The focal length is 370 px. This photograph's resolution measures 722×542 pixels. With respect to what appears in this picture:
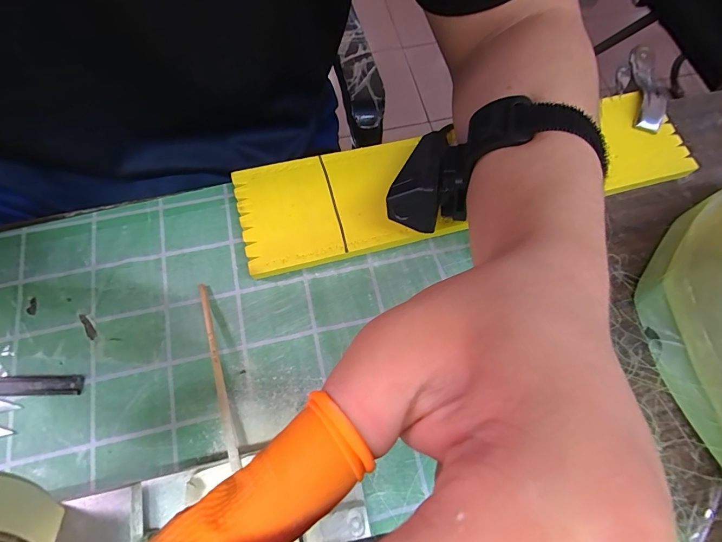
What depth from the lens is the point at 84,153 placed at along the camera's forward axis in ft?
0.900

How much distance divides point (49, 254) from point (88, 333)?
0.223 feet

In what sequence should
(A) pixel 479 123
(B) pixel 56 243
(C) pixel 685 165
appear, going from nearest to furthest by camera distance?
(A) pixel 479 123 → (B) pixel 56 243 → (C) pixel 685 165

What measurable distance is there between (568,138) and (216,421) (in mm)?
251

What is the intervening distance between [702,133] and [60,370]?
1.801ft

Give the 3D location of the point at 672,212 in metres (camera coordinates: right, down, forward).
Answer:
(0.248, -0.046, 0.294)

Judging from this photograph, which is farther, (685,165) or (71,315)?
(685,165)

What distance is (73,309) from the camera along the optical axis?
0.822 feet

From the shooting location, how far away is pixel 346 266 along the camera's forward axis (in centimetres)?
26.8

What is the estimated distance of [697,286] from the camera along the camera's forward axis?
222 mm

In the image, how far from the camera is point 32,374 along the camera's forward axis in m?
0.235

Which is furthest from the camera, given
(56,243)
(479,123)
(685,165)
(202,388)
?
(685,165)

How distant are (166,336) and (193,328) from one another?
1.7 centimetres

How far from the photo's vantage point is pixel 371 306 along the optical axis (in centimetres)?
25.8

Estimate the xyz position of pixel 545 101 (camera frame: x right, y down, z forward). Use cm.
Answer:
(9.3, -8.5, 18.5)

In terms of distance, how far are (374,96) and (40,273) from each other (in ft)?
1.037

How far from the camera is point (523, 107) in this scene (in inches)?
7.44

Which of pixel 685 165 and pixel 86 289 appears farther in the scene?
pixel 685 165

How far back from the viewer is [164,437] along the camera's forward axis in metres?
0.228

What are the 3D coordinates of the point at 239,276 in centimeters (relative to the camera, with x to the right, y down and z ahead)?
(-8.6, 0.4, 26.2)

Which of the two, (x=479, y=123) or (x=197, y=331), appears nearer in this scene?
(x=479, y=123)

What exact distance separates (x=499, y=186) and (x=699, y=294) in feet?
0.522

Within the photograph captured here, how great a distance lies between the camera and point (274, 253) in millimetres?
253
